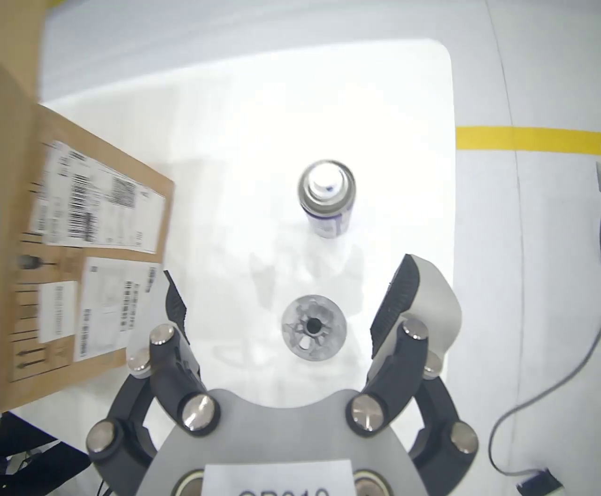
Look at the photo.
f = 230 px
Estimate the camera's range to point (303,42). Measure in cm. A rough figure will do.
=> The scene depth at point (303,42) is 98 cm.
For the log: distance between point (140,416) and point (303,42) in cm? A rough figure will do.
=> The segment joining point (140,416) and point (303,42) has a length of 136 cm.
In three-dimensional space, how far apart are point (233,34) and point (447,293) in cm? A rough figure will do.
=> In the real scene, point (233,34) and point (447,293) are separated by 154 cm, point to point.
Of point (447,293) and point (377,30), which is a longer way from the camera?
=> In this photo, of point (447,293) and point (377,30), the more distant one is point (377,30).
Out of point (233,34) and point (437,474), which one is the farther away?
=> In this photo, of point (233,34) and point (437,474), the more distant one is point (233,34).
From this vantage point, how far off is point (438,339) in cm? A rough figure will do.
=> The z-distance from the camera to point (438,339) is 8 cm.
